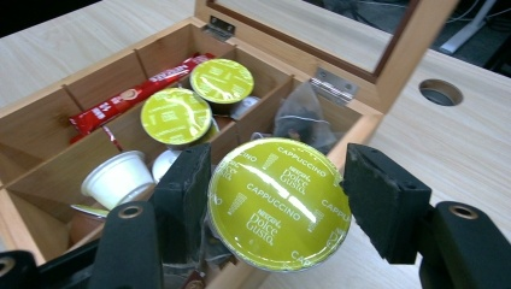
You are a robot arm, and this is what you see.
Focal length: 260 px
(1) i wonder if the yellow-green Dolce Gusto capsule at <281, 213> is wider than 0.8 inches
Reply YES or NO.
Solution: YES
